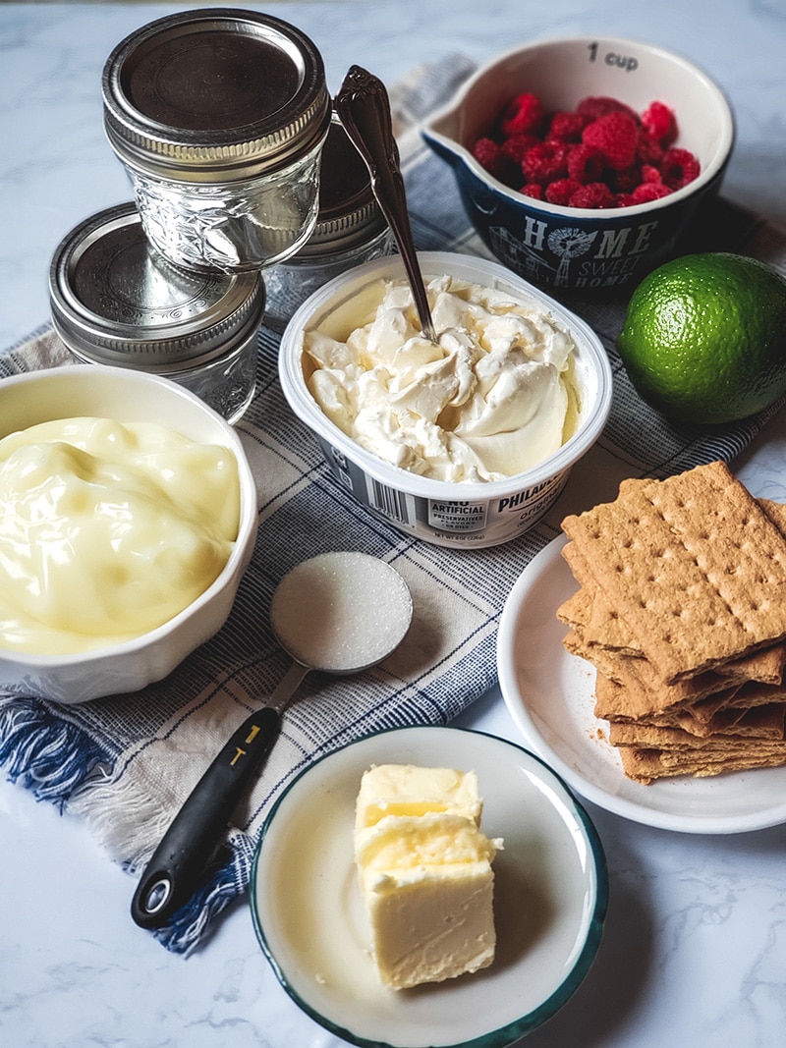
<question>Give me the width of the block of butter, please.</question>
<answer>37 mm</answer>
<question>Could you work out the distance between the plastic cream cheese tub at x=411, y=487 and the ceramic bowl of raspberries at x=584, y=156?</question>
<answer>167 mm</answer>
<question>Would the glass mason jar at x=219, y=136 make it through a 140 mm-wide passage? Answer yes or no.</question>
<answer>yes</answer>
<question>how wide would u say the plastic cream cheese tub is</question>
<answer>109 mm</answer>
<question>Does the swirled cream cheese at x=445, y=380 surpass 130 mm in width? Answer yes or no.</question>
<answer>no</answer>
